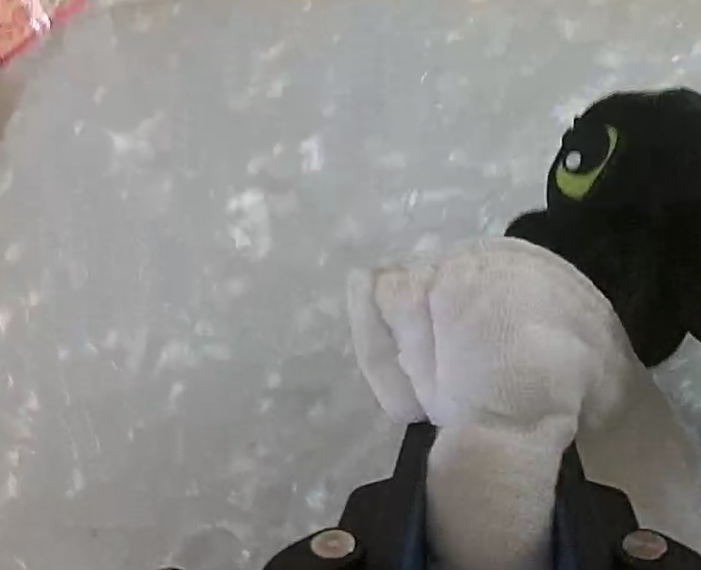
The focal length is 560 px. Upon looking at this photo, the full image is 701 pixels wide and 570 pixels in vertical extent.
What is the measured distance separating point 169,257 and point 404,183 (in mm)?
114

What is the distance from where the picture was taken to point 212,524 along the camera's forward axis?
0.183 m

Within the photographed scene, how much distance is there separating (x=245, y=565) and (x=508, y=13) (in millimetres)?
355

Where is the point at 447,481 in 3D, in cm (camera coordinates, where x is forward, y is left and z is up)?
(8.5, -1.5, -3.2)

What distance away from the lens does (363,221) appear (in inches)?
9.75

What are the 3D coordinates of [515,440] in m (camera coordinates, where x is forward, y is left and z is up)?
(0.085, -0.026, -0.025)

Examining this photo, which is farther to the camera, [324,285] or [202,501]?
[324,285]

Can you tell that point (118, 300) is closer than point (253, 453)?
No

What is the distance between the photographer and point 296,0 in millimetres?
352

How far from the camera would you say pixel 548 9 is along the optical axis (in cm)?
34.3

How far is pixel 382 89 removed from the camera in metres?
0.295

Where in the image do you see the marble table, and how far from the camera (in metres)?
(187, 229), 0.251 metres

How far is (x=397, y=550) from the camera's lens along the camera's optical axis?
75 millimetres

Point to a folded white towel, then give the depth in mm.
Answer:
[504,357], 91 mm

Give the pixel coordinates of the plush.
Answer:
(659, 229)

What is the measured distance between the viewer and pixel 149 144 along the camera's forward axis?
0.927ft

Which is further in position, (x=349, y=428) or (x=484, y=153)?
(x=484, y=153)

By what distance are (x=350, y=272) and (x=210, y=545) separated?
12.2 cm

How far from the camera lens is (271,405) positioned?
0.674 ft

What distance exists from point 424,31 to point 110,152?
0.202 metres
